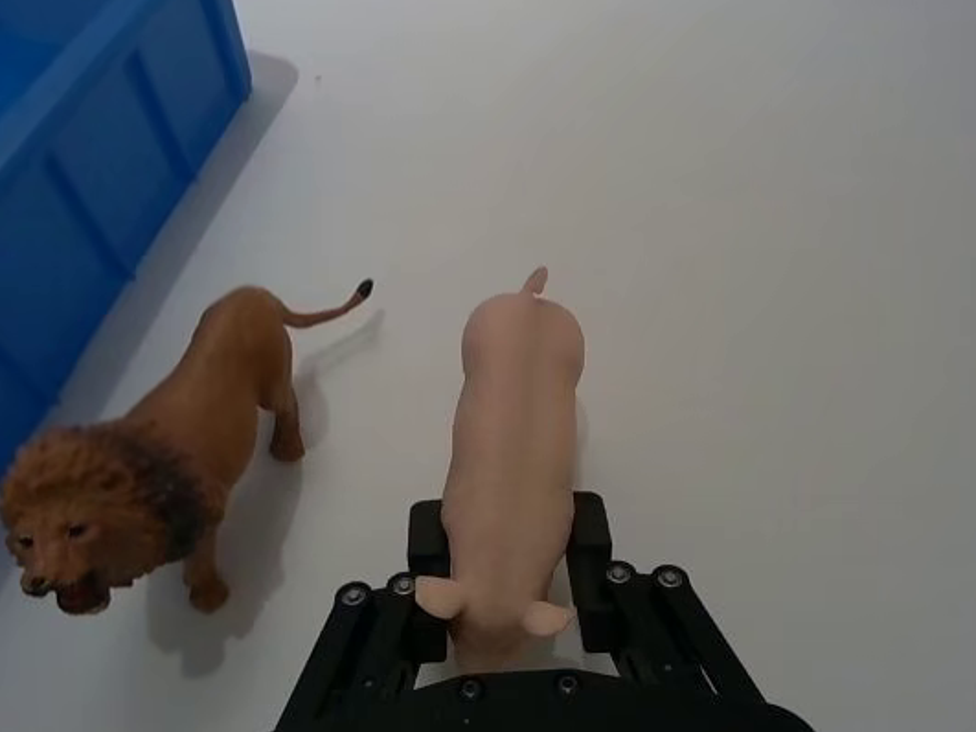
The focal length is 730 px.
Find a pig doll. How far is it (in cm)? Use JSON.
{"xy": [517, 394], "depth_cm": 15.7}
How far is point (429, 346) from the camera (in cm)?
22.5
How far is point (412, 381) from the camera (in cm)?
21.8
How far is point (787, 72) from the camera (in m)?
0.31
